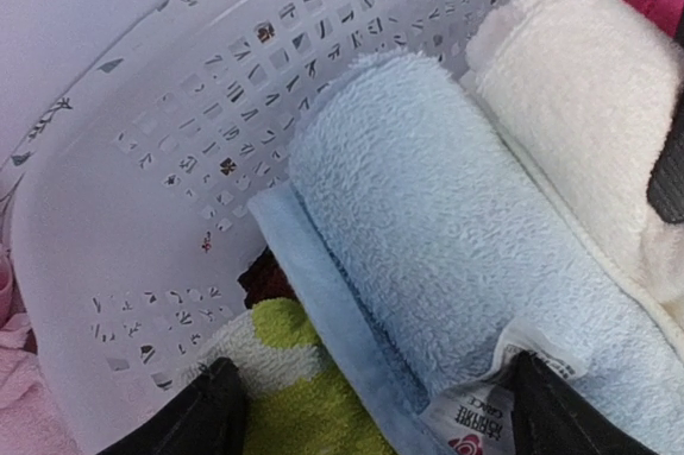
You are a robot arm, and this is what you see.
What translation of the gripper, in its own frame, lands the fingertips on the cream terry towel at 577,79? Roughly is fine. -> Shift 5 centimetres to the right, 7 centimetres up and 3 centimetres forward.
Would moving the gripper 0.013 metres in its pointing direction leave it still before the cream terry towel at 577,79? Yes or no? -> yes
